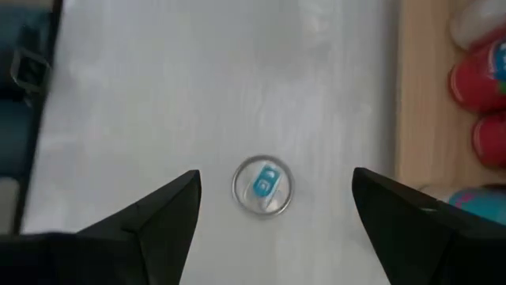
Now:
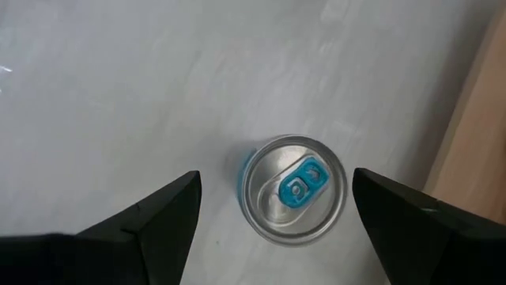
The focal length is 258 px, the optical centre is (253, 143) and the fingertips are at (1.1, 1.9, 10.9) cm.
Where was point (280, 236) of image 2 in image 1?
[263, 215]
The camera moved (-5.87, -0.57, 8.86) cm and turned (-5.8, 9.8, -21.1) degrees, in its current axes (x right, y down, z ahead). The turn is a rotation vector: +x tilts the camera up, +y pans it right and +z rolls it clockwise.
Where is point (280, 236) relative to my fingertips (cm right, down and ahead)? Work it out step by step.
In image 1: (263, 215)
Lens distortion: small
Corrected for the turn = (263, 215) rotated by (5.8, -9.8, 21.1) degrees = (198, 180)
Shift in x = 198 − 280 = -82 px
Pixels from centre = 198 − 253 = -55 px
Depth = (focal length × move right − pixels from centre × move ahead) / shift = (258 × (-5.87) − (-55) × 8.86) / (-82) = (-1514.46 − (-487.3)) / (-82) = -1027.16 / (-82) = 12.5 cm
Right of the camera = (x − centre x) × depth / focal length = (280 − 253) × 12.5 / 258 = 1.3 cm
Down from the camera = (y − centre y) × depth / focal length = (236 − 143) × 12.5 / 258 = 4.5 cm
From the fingertips = (right, down, depth) − fingertips = (1.3, 4.5, 12.5) − (1.1, 1.9, 10.9) = (0.2, 2.6, 1.6) cm
If I closed now, would that point be between the fingertips? no
